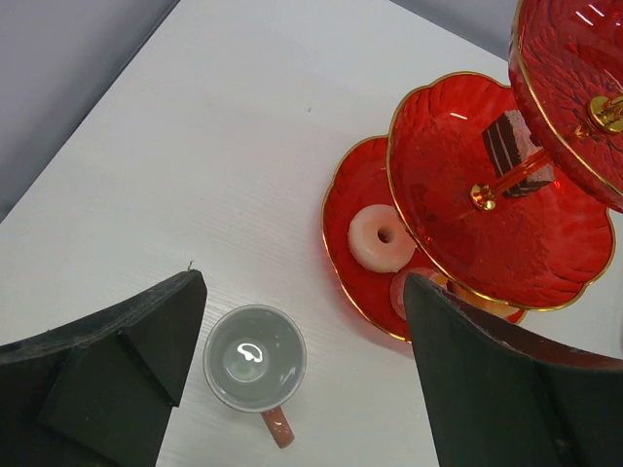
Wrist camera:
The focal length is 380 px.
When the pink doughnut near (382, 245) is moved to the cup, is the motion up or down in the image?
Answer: Down.
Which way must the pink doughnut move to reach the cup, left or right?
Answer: Left.
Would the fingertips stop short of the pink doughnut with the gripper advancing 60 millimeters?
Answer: Yep.
